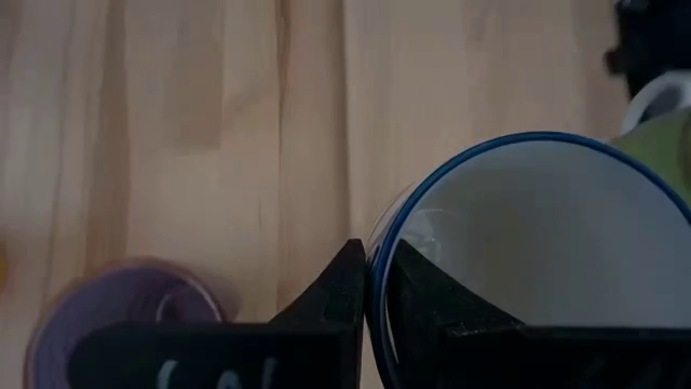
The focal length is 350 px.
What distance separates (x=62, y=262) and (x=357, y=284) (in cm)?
27.0

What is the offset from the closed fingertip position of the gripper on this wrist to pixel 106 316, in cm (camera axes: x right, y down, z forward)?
(-13.2, 4.0, 6.5)

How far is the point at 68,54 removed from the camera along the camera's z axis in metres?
0.27

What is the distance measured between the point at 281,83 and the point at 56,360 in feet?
0.76

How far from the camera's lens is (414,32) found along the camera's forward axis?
27.5 cm

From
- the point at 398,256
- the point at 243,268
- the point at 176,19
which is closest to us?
the point at 398,256

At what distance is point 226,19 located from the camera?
0.970ft

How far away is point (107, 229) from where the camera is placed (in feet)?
0.83

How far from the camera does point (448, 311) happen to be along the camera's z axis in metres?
0.06

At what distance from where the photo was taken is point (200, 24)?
0.29 meters

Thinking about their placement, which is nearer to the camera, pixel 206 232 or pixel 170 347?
pixel 170 347

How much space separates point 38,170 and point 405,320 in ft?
0.99

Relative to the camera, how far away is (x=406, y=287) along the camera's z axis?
0.259 feet

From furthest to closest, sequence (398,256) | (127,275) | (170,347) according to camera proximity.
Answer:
(127,275) > (398,256) > (170,347)

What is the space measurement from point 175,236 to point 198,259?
25mm

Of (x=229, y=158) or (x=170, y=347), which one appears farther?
(x=229, y=158)

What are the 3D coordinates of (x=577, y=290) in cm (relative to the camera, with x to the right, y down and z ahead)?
(7.1, 2.8, 10.7)

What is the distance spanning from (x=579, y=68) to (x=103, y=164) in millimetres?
432

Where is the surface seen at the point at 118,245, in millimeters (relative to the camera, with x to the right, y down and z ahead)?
(-168, 35, 254)

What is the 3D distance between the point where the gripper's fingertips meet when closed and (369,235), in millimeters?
128

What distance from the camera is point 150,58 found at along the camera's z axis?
11.04 inches

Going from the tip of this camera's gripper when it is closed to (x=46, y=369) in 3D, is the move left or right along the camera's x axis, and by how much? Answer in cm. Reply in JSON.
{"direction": "left", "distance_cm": 14.3}

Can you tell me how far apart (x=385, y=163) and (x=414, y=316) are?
0.605ft

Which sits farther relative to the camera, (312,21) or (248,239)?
(312,21)

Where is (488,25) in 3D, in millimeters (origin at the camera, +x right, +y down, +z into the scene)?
(116, -143, 286)

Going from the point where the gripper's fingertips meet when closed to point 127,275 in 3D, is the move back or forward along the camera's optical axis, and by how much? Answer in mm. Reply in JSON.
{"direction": "forward", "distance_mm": 55}

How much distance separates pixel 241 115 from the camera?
11.16 inches
